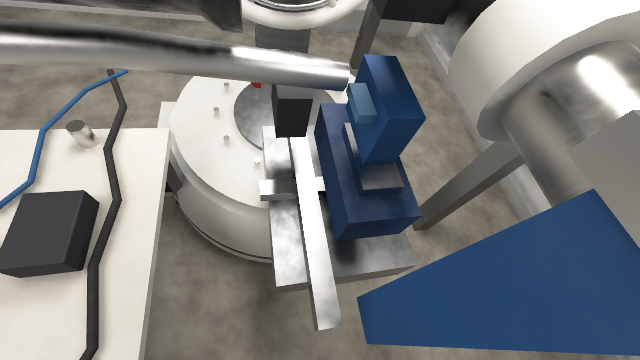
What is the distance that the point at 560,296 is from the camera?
271 mm

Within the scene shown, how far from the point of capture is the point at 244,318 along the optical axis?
1.594 metres

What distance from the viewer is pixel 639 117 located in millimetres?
187

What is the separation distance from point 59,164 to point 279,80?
1074mm

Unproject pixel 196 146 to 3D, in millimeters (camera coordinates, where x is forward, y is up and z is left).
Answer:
(1527, 193, 710)

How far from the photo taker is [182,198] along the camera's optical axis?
156.4cm

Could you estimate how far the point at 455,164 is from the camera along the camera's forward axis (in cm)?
254.6

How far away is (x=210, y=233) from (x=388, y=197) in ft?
4.077

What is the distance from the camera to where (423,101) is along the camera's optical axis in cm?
295.0

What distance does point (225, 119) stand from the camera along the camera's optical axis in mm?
1664

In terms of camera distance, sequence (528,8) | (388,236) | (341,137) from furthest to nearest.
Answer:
1. (388,236)
2. (341,137)
3. (528,8)

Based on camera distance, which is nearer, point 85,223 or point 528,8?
point 528,8

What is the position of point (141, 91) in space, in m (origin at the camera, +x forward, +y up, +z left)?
(2.328, 0.775, 1.564)

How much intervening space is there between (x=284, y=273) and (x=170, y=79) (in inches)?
93.92

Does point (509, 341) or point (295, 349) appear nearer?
point (509, 341)

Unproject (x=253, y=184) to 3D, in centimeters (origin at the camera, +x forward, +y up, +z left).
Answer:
(146.8, -2.5, 36.7)

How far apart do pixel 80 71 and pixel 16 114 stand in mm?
587

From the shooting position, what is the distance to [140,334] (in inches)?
33.37

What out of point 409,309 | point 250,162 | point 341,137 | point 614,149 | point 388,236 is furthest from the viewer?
point 250,162

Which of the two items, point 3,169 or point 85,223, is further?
point 3,169

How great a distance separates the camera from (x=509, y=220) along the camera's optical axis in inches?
91.29

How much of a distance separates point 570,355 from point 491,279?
2.352 metres

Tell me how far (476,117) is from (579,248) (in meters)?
0.279
